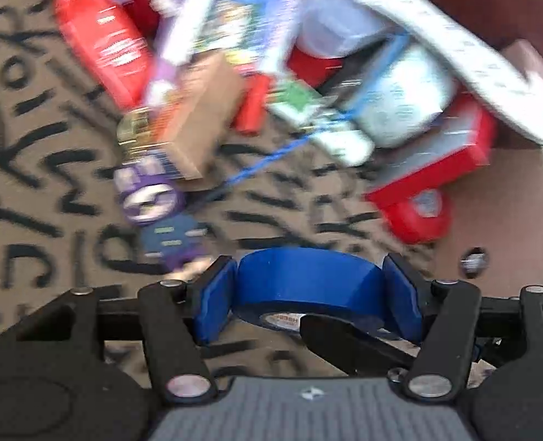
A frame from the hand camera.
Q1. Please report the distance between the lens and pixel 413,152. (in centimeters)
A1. 27.0 cm.

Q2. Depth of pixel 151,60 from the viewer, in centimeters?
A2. 21.4 cm.

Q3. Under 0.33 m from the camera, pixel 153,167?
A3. Yes.

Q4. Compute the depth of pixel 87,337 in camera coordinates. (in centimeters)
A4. 8.0 cm.

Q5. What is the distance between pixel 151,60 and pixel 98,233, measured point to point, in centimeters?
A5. 10.1 cm.

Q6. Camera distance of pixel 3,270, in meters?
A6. 0.161 m.

